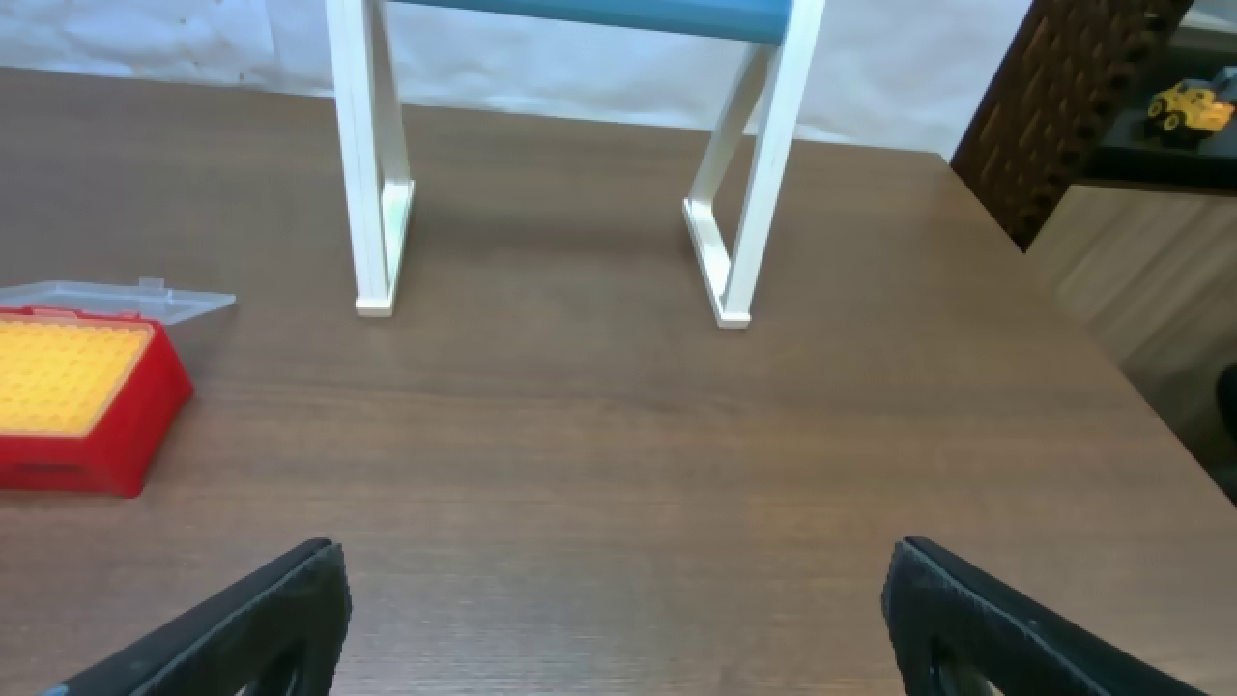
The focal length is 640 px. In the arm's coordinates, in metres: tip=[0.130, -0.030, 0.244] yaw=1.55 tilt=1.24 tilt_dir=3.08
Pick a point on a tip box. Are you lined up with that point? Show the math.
Tip box: at (80, 387)
Spot straight below the gripper: below the picture
Error right in the picture ~ -0.263 m
Error up in the picture ~ 0.165 m
Picture right, in the arm's axes = (cos(yaw), sin(yaw)) = (cos(1.55), sin(1.55)) = (0.021, 1.000)
Picture up, in the arm's axes = (-sin(yaw), cos(yaw)) = (-1.000, 0.021)
Move = error right * picture right + error up * picture up = -0.263 * (0.021, 1.000) + 0.165 * (-1.000, 0.021) = (-0.171, -0.260) m
Target = tip + move = (0.130, -0.030) + (-0.171, -0.260) = (-0.041, -0.290) m
Length of the move = sqrt((-0.171)**2 + (-0.260)**2) = 0.311 m
Lined up (within 0.02 m)? 0.311 >= 0.02, so no
